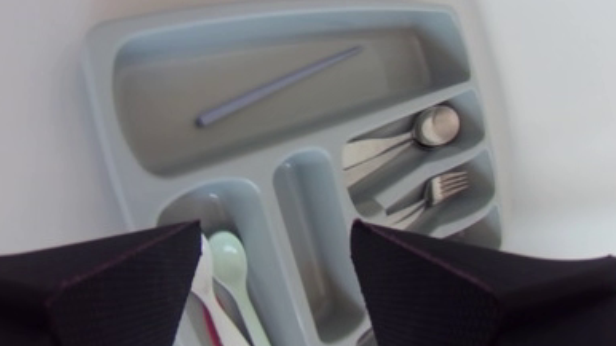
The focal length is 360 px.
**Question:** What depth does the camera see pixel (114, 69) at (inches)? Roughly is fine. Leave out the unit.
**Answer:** 6

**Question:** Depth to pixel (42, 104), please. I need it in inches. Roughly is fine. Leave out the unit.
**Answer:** 6

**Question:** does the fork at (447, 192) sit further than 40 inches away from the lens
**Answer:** nope

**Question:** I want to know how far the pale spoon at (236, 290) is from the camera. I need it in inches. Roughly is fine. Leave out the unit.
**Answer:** 8

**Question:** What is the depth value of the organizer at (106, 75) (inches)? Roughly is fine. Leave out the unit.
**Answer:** 6

